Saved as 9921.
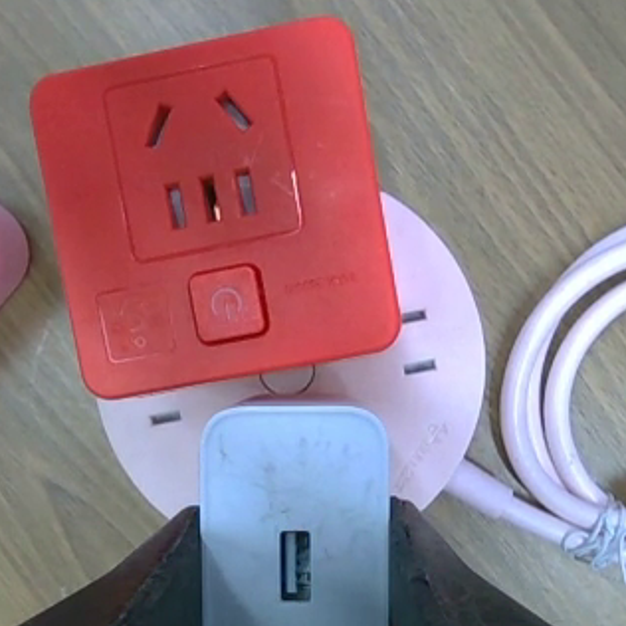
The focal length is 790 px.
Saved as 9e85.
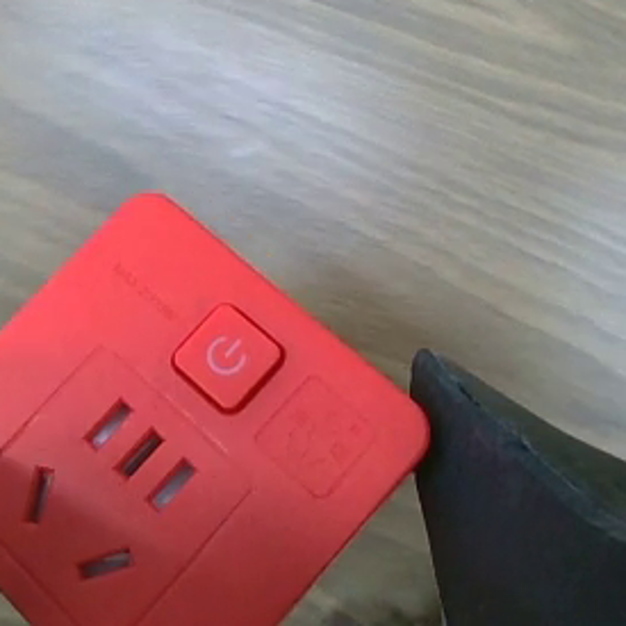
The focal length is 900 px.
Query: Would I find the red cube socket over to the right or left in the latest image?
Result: left
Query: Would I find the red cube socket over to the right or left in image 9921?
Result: left
